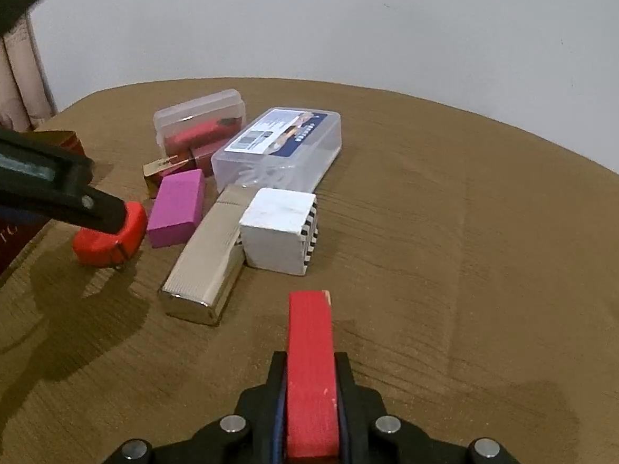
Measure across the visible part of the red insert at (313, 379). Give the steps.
True size ≈ 1.5 cm
Edge pixels: (287, 379), (335, 379)
Apparent size = 335 − 287 = 48 px
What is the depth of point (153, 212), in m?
0.176
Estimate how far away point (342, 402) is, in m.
0.088
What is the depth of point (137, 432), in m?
0.109
